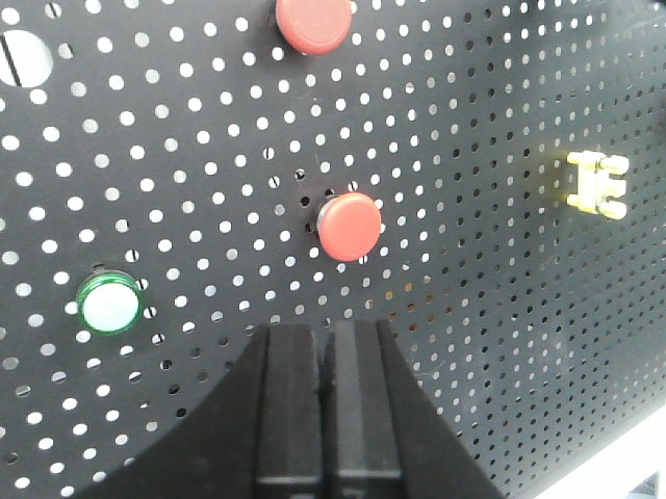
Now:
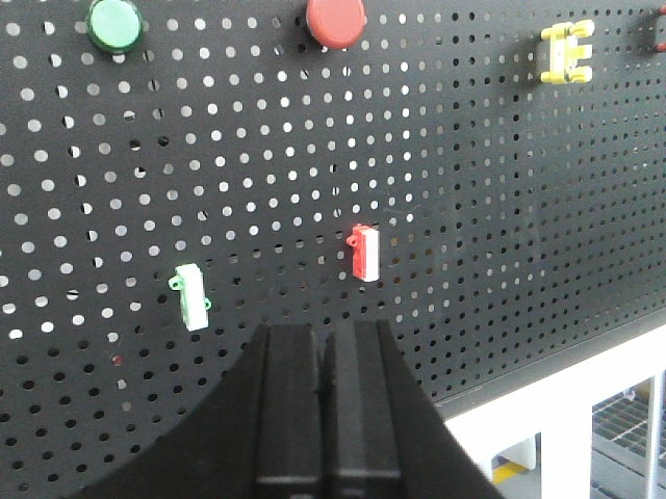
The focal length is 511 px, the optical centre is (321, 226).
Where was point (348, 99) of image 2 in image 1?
[366, 283]
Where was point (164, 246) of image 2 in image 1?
hidden
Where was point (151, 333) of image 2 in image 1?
out of view
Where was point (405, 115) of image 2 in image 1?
[426, 279]
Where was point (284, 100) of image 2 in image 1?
[299, 305]
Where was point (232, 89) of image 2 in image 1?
[243, 314]
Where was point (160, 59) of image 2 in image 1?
[163, 309]
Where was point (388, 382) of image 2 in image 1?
on the gripper
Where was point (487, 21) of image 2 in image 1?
[509, 162]
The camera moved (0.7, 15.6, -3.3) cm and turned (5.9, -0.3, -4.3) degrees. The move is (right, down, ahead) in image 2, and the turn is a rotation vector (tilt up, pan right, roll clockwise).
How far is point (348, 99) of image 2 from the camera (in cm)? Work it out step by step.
Match in image 1: (366, 283)
Lens distortion: small
With the camera's turn undone = (366, 283) rotated by (-5.9, 0.3, 4.3) degrees = (363, 340)
Parallax in y = 340 − 99 = 241 px
Pixels from centre = 340 − 226 = 114 px
Depth = (focal length × move down − pixels from centre × move ahead) ÷ parallax = (511 × 15.6 − 114 × (-3.3)) ÷ 241 = (7971.6 − (-376.2)) ÷ 241 = 8347.8 ÷ 241 = 34.6 cm
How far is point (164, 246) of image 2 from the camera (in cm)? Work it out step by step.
Match in image 1: hidden, so can't triangulate
Estimated depth ≈ 30.9 cm
